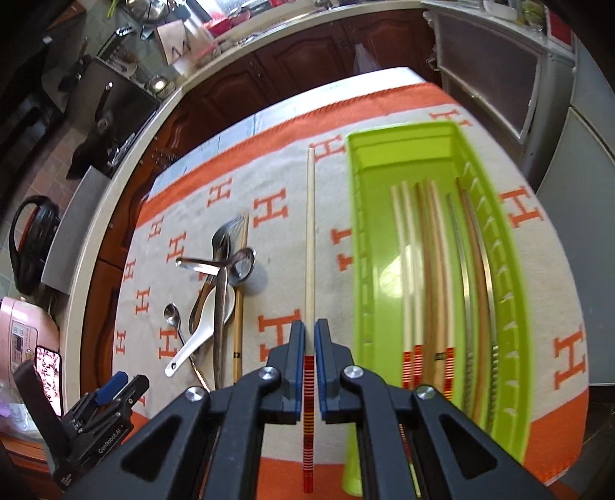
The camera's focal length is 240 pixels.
the green tray at (359,246) range from camera = 16.5cm
sensor-to-point (263,350) distance = 20.7cm
point (433,396) z-depth = 6.2cm
